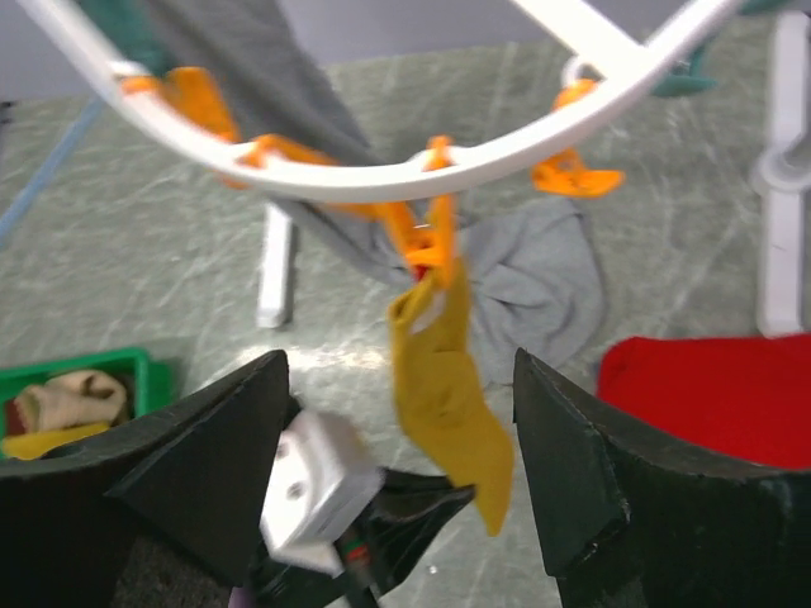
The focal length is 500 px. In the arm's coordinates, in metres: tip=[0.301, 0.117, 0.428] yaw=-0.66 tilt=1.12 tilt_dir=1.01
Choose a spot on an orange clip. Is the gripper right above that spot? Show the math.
Orange clip: at (561, 174)
Going straight down, the gripper lands at: (463, 393)
Gap right in the picture ~ 0.056 m
Gap up in the picture ~ 0.078 m
Picture right, in the arm's axes = (cos(yaw), sin(yaw)) = (cos(-0.66), sin(-0.66)) = (0.790, -0.613)
Picture up, in the arm's axes = (-sin(yaw), cos(yaw)) = (0.613, 0.790)
Move = gap right * picture right + gap up * picture up = 0.056 * (0.790, -0.613) + 0.078 * (0.613, 0.790) = (0.092, 0.027) m
Goal = tip + move = (0.301, 0.117) + (0.092, 0.027) = (0.393, 0.144) m
Length of the move = sqrt(0.092**2 + 0.027**2) = 0.096 m
Lined up (within 0.02 m)? 0.096 >= 0.02, so no
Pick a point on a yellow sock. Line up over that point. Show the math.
Yellow sock: at (444, 412)
Going straight down, the gripper lands at: (463, 393)
Gap right in the picture ~ -0.011 m
Gap up in the picture ~ -0.012 m
Picture right, in the arm's axes = (cos(yaw), sin(yaw)) = (cos(-0.66), sin(-0.66)) = (0.790, -0.613)
Picture up, in the arm's axes = (-sin(yaw), cos(yaw)) = (0.613, 0.790)
Move = gap right * picture right + gap up * picture up = -0.011 * (0.790, -0.613) + (-0.012) * (0.613, 0.790) = (-0.016, -0.003) m
Goal = tip + move = (0.301, 0.117) + (-0.016, -0.003) = (0.285, 0.114) m
Length of the move = sqrt((-0.016)**2 + (-0.003)**2) = 0.016 m
Already lined up (within 0.02 m)? 0.016 < 0.02, so yes
